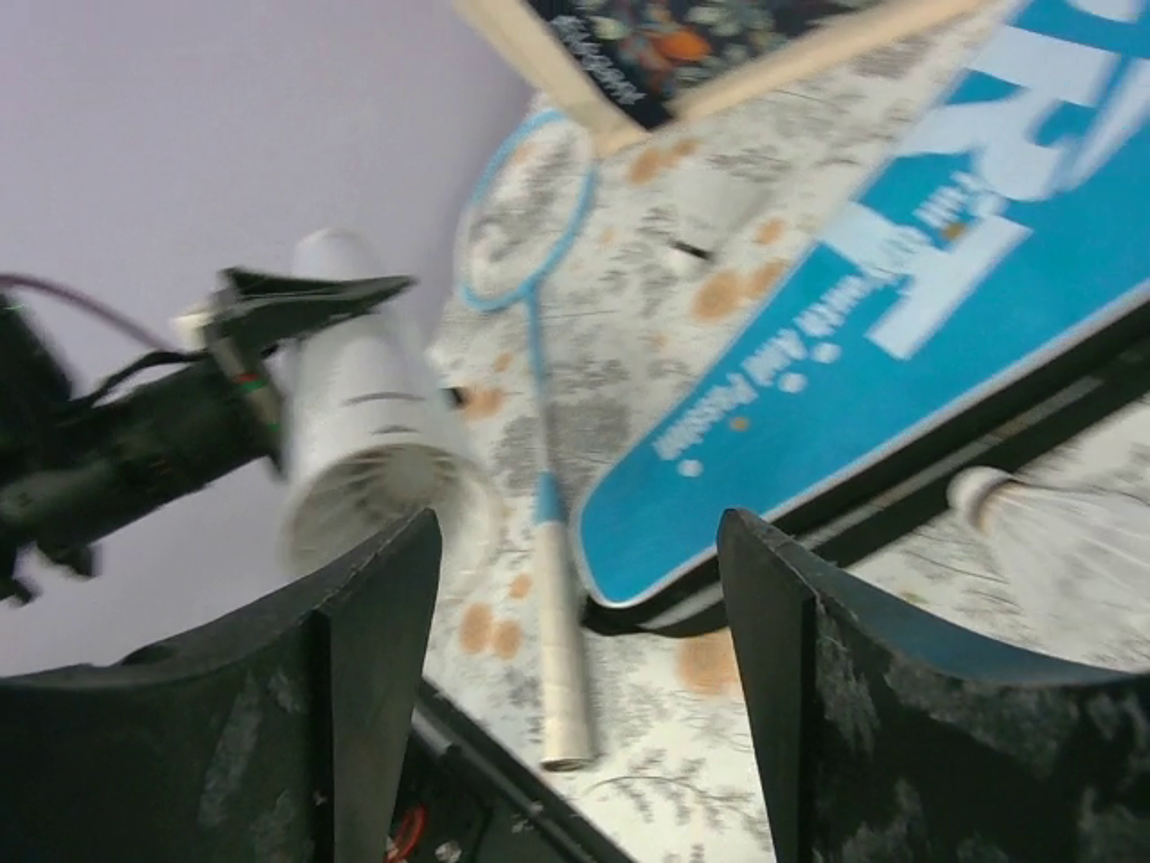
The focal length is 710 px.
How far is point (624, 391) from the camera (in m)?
0.514
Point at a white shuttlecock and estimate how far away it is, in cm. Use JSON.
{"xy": [1071, 547], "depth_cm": 28.5}
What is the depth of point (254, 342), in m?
0.304
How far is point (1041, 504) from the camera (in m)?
0.297
